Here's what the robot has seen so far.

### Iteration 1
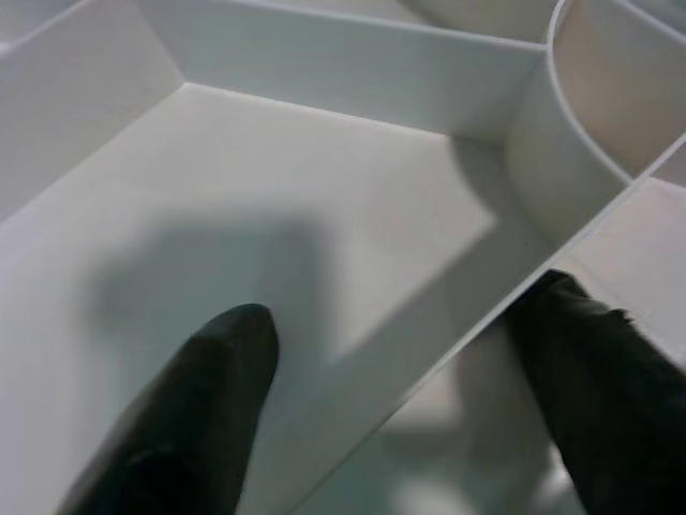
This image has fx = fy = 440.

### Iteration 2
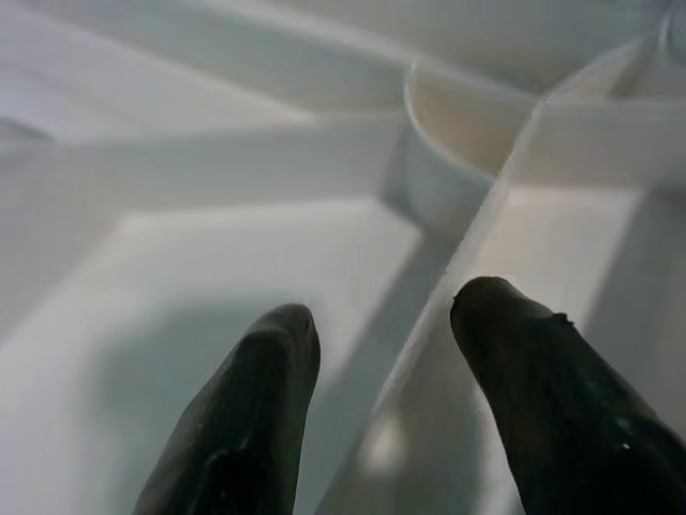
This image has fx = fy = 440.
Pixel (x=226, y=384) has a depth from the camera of 6.8cm.
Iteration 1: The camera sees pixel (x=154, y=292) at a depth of 12.0cm.
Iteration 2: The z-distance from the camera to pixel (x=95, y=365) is 13.8cm.
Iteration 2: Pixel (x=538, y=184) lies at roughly 14.6cm from the camera.
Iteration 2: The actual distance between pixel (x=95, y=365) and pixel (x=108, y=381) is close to 1.0cm.
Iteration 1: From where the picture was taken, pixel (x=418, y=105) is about 12.1cm away.
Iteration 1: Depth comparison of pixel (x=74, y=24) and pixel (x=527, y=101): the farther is pixel (x=74, y=24).
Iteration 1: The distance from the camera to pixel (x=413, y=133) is 13.1cm.
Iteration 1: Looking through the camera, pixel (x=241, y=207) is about 12.8cm away.
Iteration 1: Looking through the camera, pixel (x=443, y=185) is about 12.2cm away.
